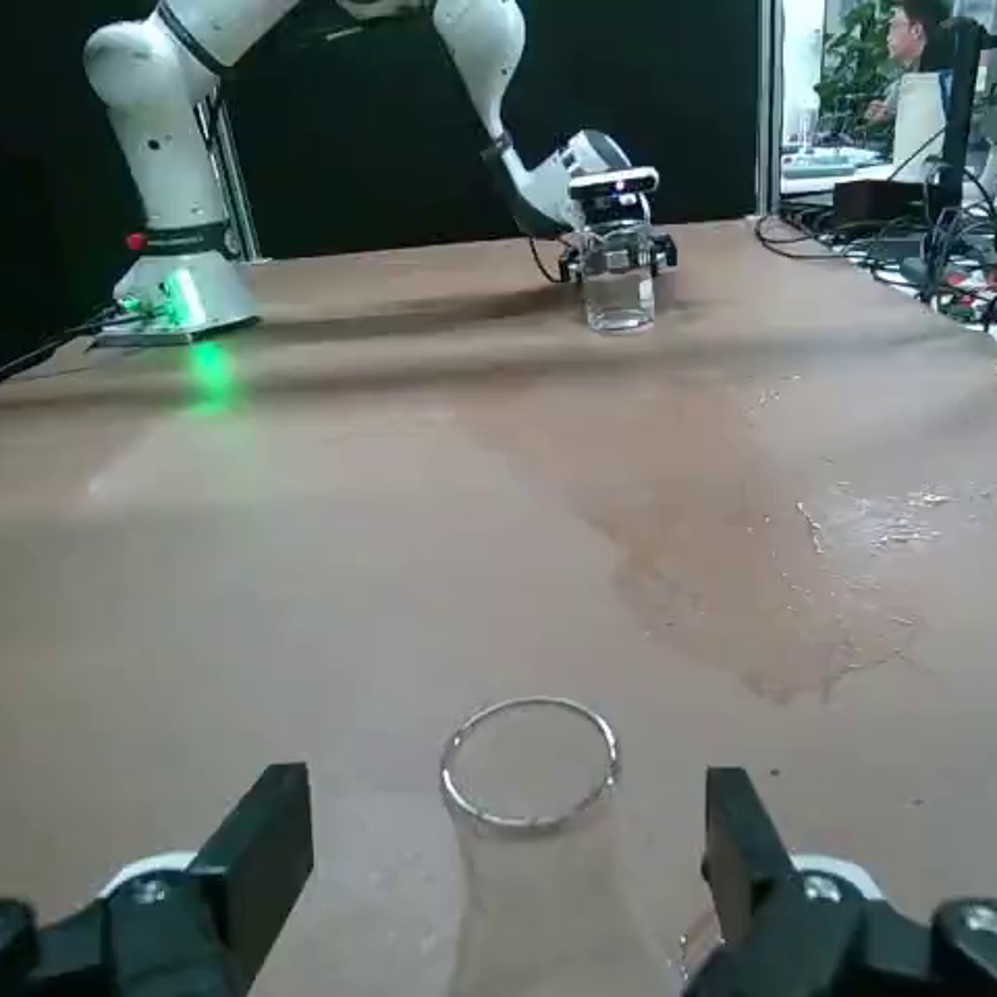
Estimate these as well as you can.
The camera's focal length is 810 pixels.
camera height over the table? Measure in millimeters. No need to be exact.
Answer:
It's 259 mm up.
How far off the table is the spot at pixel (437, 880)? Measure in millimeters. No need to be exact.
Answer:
It's 0 mm up.
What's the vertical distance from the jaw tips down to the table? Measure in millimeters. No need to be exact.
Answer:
I'd estimate 142 mm.
